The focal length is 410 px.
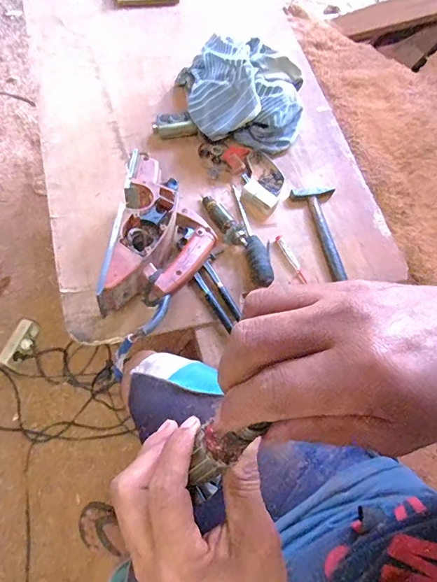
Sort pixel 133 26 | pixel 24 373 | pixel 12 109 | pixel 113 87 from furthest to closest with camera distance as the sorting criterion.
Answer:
pixel 12 109
pixel 24 373
pixel 133 26
pixel 113 87

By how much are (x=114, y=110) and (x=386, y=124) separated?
605 millimetres

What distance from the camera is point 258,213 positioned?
0.781 meters

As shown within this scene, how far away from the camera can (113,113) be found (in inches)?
33.36

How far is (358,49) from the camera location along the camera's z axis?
1.040m

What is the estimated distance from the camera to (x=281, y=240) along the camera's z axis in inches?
29.95

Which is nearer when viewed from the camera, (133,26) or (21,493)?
(133,26)

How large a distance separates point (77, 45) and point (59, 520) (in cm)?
121.7

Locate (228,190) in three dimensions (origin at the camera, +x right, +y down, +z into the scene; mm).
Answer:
(20, -197, 797)

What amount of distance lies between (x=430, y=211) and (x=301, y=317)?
85.2 cm

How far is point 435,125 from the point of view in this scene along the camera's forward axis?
949mm

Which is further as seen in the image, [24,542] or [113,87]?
[24,542]

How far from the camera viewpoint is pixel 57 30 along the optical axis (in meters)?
0.923

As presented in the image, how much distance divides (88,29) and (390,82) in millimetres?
725

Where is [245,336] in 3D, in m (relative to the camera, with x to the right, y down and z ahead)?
(0.012, 0.021, 0.188)

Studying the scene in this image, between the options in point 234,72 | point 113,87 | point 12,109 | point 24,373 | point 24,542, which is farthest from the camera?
point 12,109

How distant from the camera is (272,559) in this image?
0.802 ft

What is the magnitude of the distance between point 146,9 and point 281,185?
59.0cm

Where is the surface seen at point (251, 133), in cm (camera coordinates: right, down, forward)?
(6.6, -31.4, 81.3)

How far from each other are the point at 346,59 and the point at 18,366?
1283 mm

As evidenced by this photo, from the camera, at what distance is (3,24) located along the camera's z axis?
1910mm

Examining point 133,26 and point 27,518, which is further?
point 27,518

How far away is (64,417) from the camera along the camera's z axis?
1235 mm
